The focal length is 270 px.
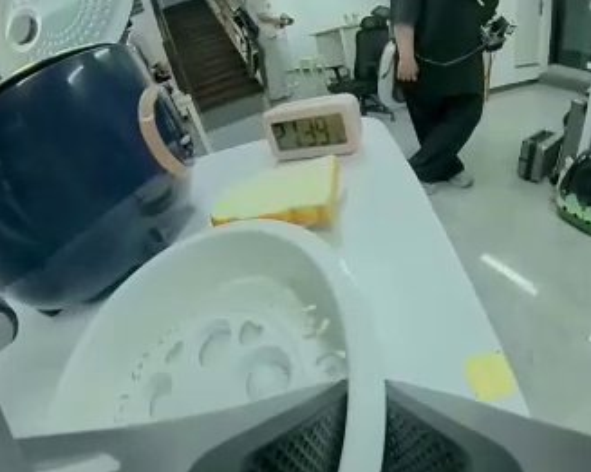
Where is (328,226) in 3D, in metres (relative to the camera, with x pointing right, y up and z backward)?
(0.030, 0.009, -0.254)

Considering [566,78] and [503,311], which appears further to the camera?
[566,78]

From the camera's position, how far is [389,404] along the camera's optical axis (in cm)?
8.1

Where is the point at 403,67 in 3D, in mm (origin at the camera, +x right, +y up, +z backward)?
(441, 759, -1046)

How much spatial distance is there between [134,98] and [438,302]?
12.16 inches

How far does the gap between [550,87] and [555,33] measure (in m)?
1.010

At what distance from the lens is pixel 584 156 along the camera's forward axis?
2.616 feet

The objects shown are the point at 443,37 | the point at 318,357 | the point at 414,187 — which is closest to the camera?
the point at 318,357

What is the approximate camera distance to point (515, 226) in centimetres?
105.1

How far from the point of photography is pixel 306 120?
36.5cm

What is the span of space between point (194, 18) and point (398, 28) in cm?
523.5

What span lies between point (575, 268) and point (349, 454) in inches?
52.38

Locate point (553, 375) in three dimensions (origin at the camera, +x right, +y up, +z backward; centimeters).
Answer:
(78.1, -44.6, -54.4)

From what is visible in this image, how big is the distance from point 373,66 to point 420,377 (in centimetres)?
307.6

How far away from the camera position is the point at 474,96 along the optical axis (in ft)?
3.491

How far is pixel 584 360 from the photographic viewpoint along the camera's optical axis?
1.691 ft

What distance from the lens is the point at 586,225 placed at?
2.702 feet

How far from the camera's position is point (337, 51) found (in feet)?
11.618

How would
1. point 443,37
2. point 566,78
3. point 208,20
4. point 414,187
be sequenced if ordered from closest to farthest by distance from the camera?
point 414,187
point 443,37
point 566,78
point 208,20

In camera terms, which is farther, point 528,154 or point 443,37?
point 528,154

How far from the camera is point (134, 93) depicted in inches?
9.41

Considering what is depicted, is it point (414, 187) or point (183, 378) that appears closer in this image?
point (183, 378)

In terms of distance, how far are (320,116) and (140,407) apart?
0.360 meters
